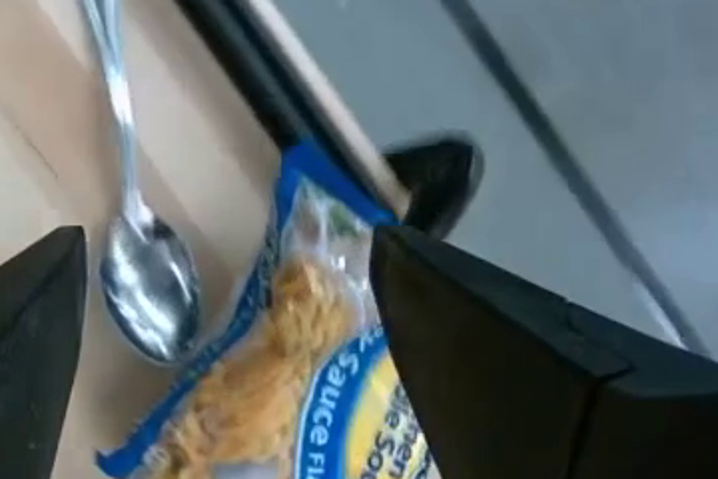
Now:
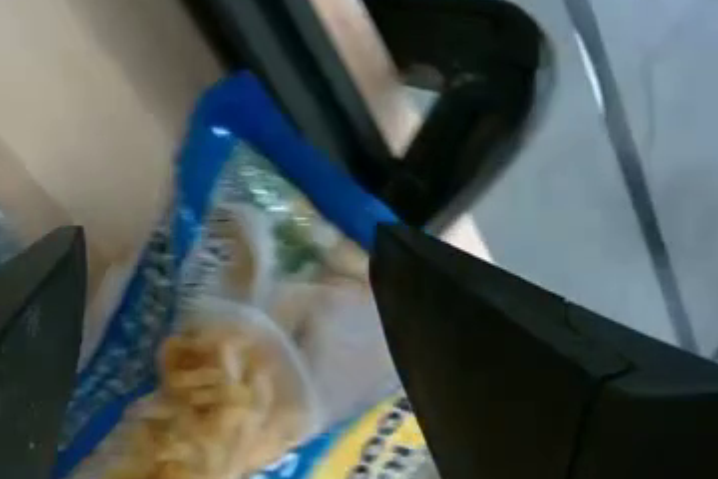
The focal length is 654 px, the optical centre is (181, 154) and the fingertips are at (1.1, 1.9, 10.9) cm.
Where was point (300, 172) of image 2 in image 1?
[338, 191]
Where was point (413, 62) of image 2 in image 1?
[410, 181]
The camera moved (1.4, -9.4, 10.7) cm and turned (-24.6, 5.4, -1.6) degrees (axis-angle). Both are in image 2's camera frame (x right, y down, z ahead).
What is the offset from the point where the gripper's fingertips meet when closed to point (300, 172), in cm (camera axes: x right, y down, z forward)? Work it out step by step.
In image 1: (338, 191)
Lens distortion: small
With the camera's turn undone = (338, 191) rotated by (24.6, -5.4, 1.6) degrees = (285, -96)
Shift in y = -96 − 172 = -268 px
Pixels from centre = -96 − 154 = -250 px
Depth = (focal length × move down − pixels from centre × move ahead) ÷ shift = (654 × (-9.4) − (-250) × 10.7) ÷ (-268) = (-6147.6 − (-2675)) ÷ (-268) = -3472.6 ÷ (-268) = 13.0 cm
Right of the camera = (x − centre x) × depth ÷ focal length = (300 − 181) × 13.0 ÷ 654 = 2.4 cm
Down from the camera = (y − centre y) × depth ÷ focal length = (172 − 154) × 13.0 ÷ 654 = 0.4 cm
From the fingertips = (right, down, depth) − fingertips = (2.4, 0.4, 13.0) − (1.1, 1.9, 10.9) = (1.3, -1.5, 2.1) cm
Would the fingertips close on that exact spot? no
